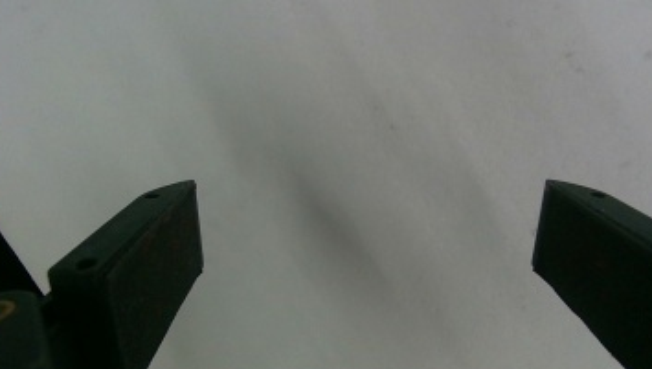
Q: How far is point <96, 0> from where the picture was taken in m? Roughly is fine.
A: 0.13
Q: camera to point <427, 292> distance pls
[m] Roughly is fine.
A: 0.14
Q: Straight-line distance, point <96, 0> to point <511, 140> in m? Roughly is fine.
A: 0.15
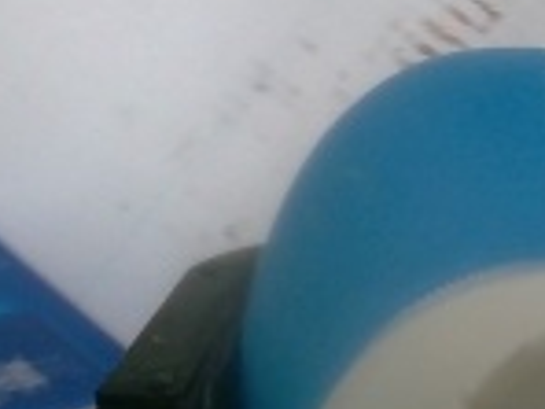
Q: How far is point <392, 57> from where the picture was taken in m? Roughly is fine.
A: 0.40
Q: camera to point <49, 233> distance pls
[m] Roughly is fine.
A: 0.44
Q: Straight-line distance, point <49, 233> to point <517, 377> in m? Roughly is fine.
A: 0.41
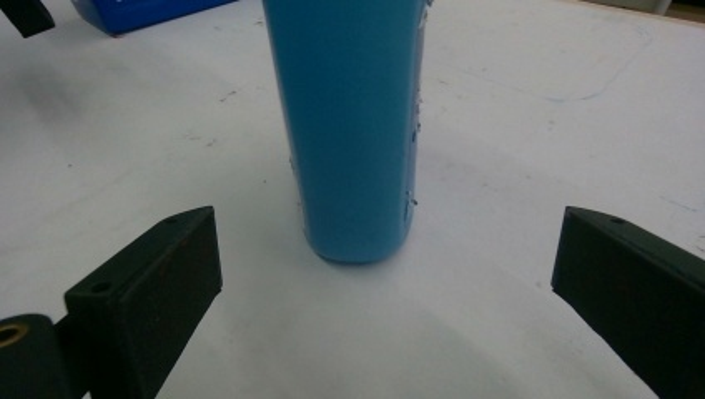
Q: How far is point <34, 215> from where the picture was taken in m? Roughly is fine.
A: 0.18
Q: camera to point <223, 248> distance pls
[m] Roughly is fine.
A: 0.16
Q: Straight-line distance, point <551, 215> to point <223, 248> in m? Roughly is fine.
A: 0.15
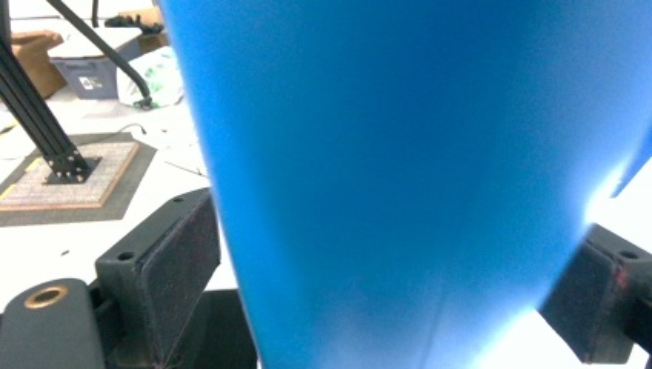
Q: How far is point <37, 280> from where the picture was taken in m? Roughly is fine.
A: 1.06
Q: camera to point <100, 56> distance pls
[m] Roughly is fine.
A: 1.88
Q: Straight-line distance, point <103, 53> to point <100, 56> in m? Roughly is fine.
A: 0.23
